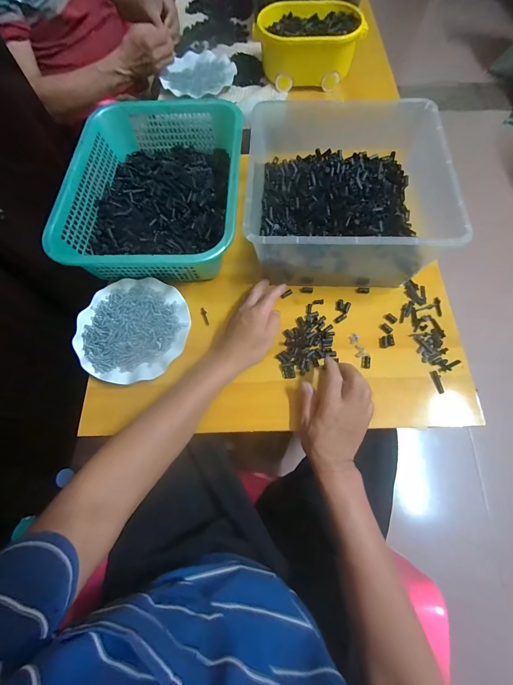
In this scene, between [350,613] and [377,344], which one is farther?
[377,344]

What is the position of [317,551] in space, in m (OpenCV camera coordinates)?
(0.093, 0.317, 0.456)

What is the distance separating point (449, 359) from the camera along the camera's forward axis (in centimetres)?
46.6

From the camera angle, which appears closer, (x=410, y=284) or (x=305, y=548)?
(x=305, y=548)

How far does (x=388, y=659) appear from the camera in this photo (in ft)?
0.971

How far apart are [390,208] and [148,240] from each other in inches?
16.59

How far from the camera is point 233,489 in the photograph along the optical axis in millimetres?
479

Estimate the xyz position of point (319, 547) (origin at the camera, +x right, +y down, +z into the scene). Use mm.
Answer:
(96, 312, 458)

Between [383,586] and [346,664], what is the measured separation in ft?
0.372

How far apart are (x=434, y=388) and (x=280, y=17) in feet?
2.962

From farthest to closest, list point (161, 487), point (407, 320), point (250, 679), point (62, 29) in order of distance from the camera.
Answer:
point (62, 29)
point (407, 320)
point (161, 487)
point (250, 679)

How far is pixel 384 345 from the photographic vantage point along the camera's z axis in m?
0.478

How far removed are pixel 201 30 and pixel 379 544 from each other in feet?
4.173

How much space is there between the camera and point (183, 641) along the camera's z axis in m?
0.263

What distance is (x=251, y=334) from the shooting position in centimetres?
42.8

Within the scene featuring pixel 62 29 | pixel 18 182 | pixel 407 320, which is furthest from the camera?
pixel 62 29

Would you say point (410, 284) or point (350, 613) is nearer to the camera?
point (350, 613)

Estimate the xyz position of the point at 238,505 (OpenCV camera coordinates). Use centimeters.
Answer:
(-2.8, 25.7, 47.4)

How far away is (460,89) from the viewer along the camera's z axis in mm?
1555

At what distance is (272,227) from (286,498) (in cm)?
46.2

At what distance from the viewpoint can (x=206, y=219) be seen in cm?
53.2

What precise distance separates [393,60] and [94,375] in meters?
2.515

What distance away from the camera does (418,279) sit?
1.719ft
